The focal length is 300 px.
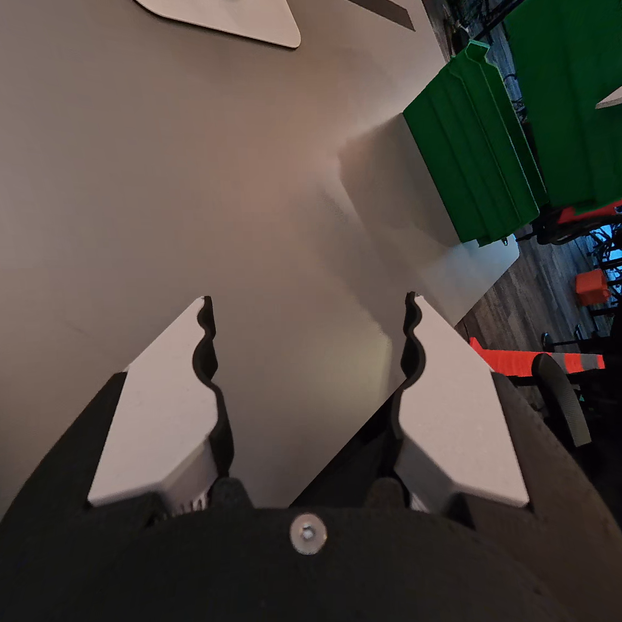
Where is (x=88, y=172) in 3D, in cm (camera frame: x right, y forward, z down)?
(-16.5, 22.7, -10.1)

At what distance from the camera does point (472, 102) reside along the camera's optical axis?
485 millimetres

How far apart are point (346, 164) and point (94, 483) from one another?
446 mm

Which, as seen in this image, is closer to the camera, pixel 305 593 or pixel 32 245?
pixel 305 593

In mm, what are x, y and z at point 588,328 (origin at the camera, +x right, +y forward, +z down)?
(3816, 4154, 259)

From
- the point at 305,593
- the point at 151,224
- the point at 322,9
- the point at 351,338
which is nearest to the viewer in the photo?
the point at 305,593

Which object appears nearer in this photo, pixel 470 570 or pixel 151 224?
pixel 470 570

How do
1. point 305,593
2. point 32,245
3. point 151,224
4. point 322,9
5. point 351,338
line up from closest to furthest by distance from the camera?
point 305,593 < point 32,245 < point 151,224 < point 351,338 < point 322,9

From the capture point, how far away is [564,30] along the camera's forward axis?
0.381m

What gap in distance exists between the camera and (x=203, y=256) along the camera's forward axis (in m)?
0.266

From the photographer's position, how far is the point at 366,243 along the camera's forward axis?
41.2 centimetres

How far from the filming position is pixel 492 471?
0.061 metres

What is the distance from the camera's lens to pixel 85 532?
0.051 metres

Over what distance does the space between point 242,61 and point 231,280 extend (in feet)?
0.856

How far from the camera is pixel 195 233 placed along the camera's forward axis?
0.876 feet

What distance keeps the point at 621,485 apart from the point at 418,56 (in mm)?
821

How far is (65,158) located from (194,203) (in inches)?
3.55

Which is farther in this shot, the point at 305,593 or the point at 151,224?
the point at 151,224

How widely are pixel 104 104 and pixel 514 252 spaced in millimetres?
866

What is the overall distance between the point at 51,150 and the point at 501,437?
305 millimetres

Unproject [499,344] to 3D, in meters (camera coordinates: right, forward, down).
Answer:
(1.419, 2.270, 0.258)

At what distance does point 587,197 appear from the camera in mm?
456

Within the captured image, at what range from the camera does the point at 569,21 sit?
0.375 metres
